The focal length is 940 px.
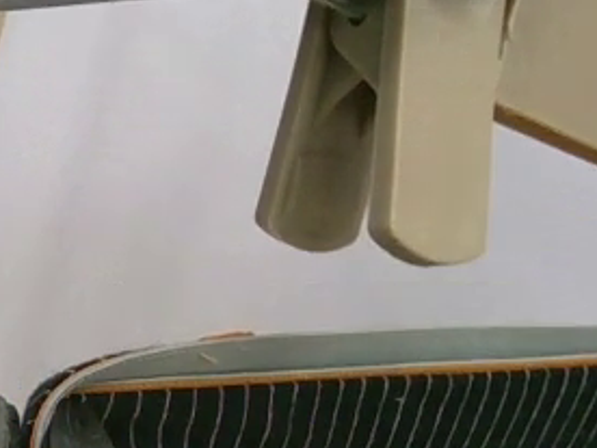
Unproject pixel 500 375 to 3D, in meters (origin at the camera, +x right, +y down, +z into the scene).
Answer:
(0.038, 0.030, 0.193)

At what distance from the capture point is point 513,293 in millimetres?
567

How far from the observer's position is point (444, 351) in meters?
0.190

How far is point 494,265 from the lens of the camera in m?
0.565

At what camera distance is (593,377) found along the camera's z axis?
20.8 centimetres

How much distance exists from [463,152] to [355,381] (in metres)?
0.049

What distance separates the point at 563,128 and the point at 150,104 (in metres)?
0.414

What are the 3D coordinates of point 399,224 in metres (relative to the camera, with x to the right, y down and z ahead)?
(0.013, 0.000, 0.138)

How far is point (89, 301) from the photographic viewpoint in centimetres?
58.3

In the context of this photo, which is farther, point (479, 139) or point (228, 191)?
point (228, 191)

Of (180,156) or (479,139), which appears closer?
(479,139)

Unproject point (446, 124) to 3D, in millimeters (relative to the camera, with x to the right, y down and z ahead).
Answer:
(20, -14, 141)

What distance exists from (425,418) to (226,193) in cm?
39.0

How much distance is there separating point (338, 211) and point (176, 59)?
1.326 feet

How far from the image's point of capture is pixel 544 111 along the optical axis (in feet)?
0.524

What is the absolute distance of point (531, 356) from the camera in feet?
0.659

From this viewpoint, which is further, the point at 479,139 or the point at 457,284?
the point at 457,284

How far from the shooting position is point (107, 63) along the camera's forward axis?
0.550 metres

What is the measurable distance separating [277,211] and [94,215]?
42.8 centimetres

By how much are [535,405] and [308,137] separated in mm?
82

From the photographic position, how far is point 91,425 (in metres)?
0.125
